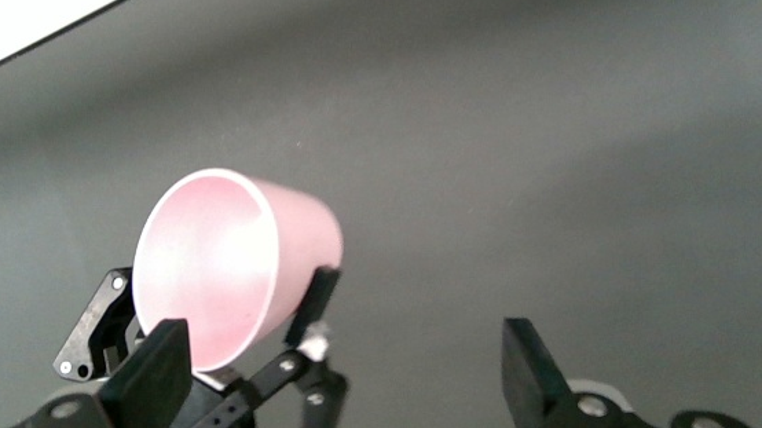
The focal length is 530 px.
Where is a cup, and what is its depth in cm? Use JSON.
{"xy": [233, 266], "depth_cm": 26.6}
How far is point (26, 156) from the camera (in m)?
0.761
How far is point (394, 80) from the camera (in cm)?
57.7
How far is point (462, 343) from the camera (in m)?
0.584
